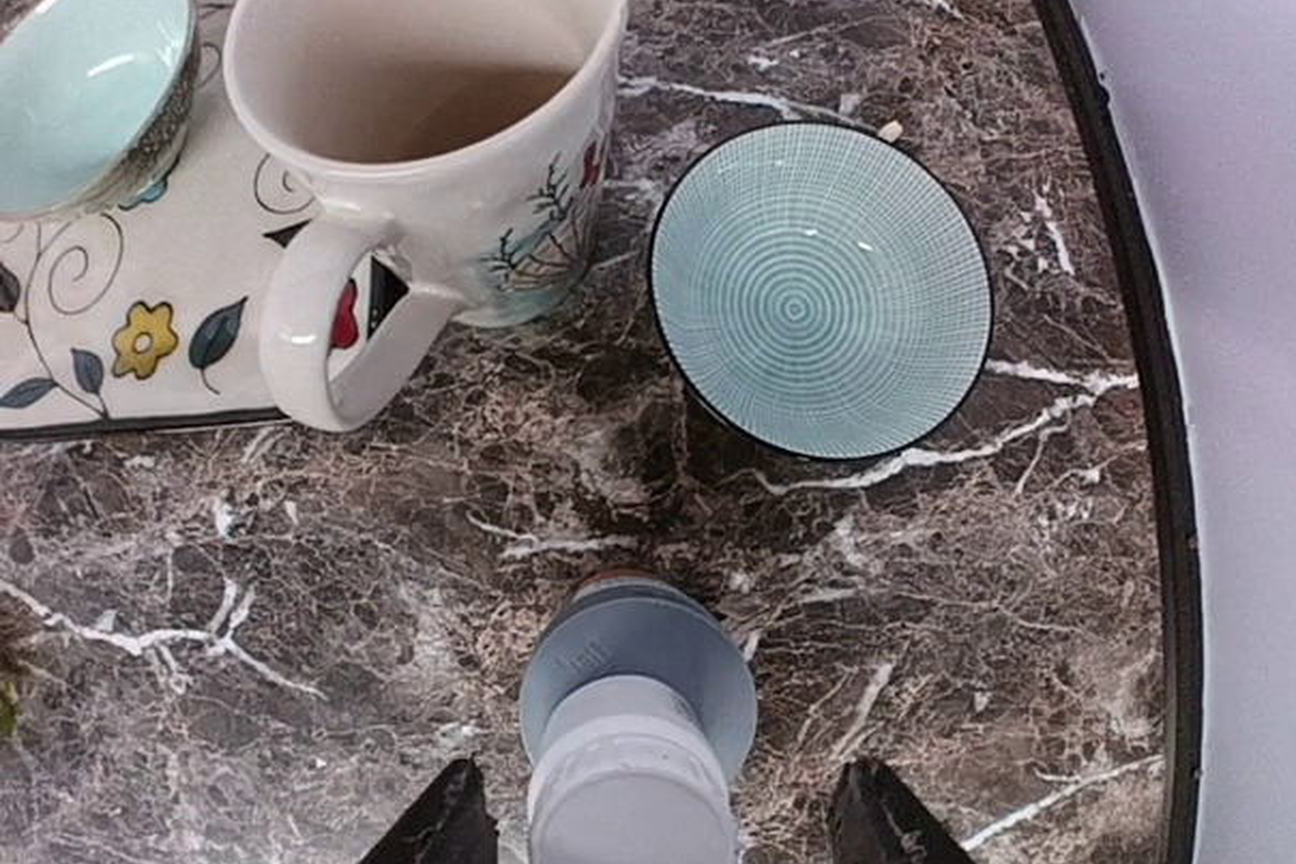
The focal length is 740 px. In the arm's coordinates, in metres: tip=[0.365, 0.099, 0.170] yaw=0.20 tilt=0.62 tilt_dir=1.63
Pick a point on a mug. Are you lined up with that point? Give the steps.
Mug: pixel (421, 58)
Spot straight below the gripper: (669, 799)
Error right in the picture ~ -0.066 m
Error up in the picture ~ 0.178 m
Picture right, in the arm's axes = (cos(yaw), sin(yaw)) = (cos(0.20), sin(0.20)) = (0.980, 0.199)
Picture up, in the arm's axes = (-sin(yaw), cos(yaw)) = (-0.199, 0.980)
Move = error right * picture right + error up * picture up = -0.066 * (0.980, 0.199) + 0.178 * (-0.199, 0.980) = (-0.100, 0.161) m
New position = tip + move = (0.365, 0.099) + (-0.100, 0.161) = (0.265, 0.260) m
Distance to move = sqrt((-0.100)**2 + 0.161**2) = 0.190 m
Lined up (within 0.02 m)? 0.190 >= 0.02, so no
